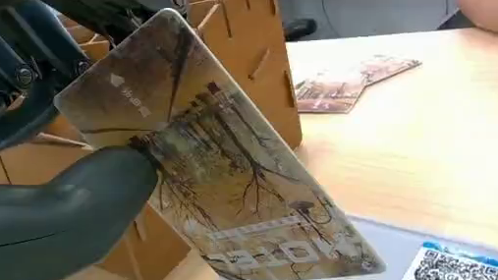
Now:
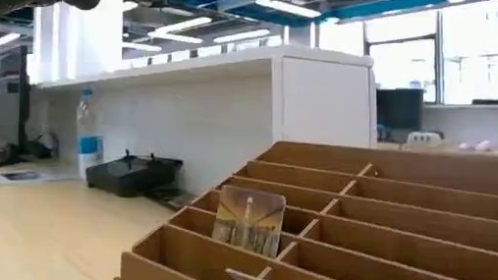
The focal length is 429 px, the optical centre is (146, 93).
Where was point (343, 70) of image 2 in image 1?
out of view
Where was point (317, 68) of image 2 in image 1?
out of view
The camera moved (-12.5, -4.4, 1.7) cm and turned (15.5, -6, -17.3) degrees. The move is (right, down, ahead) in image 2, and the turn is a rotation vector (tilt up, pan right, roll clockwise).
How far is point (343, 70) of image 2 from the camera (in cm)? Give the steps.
Match in image 1: out of view, so can't triangulate
Depth ~ 56.8 cm
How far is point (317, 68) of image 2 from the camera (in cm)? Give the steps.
Match in image 1: out of view, so can't triangulate
Depth ~ 53.8 cm
